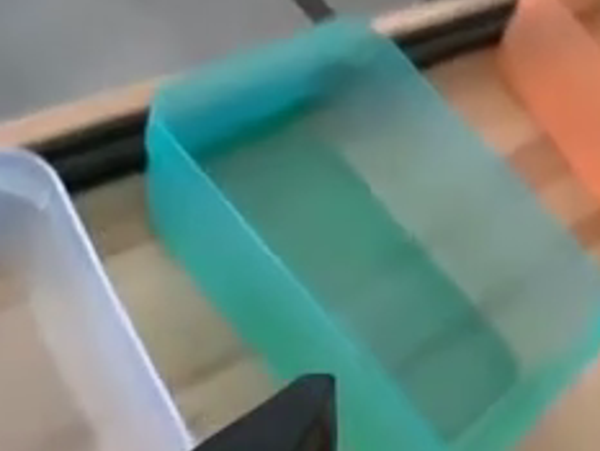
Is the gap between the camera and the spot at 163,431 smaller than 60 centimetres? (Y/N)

Y

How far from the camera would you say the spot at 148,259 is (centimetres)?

36.0 centimetres

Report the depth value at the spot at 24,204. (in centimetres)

30.3 centimetres

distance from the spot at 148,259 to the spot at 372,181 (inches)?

4.8 inches

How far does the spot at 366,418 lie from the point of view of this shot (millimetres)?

308 millimetres

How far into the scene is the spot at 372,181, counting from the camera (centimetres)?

42.2 centimetres

